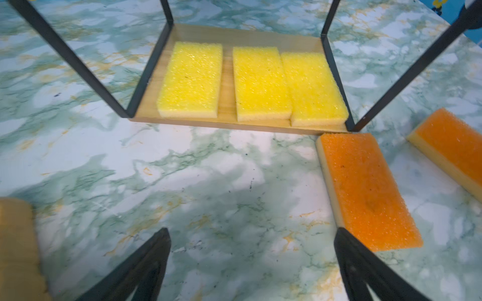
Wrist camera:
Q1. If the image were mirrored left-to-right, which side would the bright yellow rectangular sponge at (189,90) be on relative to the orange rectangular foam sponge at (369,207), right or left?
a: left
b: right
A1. b: right

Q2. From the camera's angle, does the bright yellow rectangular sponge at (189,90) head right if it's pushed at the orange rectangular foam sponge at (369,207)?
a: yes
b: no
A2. a: yes

